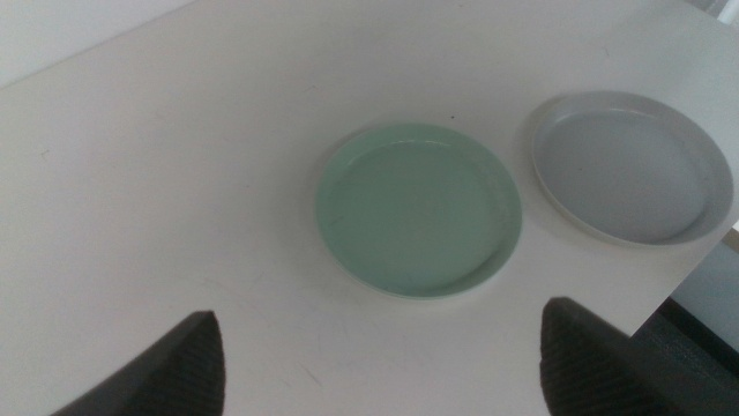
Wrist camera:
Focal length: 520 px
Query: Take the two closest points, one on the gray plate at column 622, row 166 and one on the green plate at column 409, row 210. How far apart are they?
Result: about 35 millimeters
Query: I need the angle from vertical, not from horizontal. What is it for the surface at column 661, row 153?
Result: about 90°
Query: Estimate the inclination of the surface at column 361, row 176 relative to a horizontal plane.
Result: about 1°
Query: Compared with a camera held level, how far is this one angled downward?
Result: about 56°
